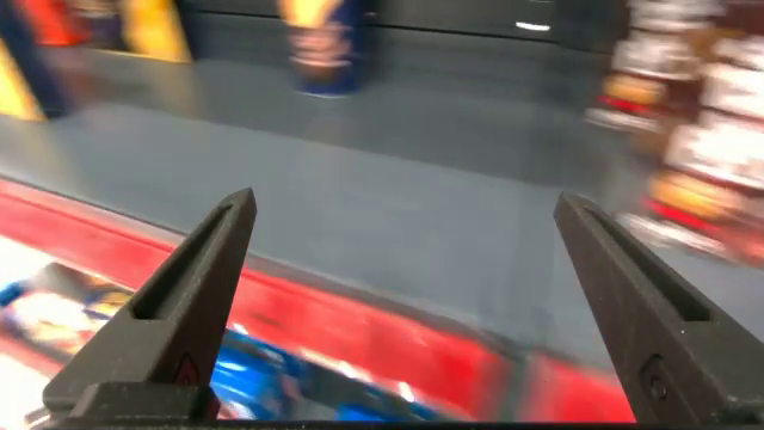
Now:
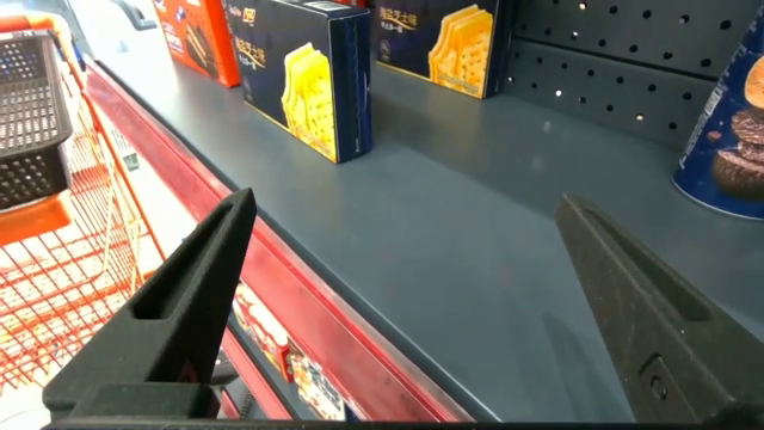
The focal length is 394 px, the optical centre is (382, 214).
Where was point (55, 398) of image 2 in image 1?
on the gripper
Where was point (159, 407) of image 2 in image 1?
on the gripper
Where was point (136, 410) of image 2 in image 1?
on the gripper
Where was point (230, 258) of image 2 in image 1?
on the gripper
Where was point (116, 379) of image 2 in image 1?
on the gripper
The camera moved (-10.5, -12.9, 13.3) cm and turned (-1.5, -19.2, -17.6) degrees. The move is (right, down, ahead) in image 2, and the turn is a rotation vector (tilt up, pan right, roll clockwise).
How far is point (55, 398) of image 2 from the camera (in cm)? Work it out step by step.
In image 1: it moves with the camera, so can't triangulate
Depth ≈ 6.0 cm
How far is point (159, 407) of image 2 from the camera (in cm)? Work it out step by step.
In image 1: it moves with the camera, so can't triangulate
Depth ≈ 5.8 cm
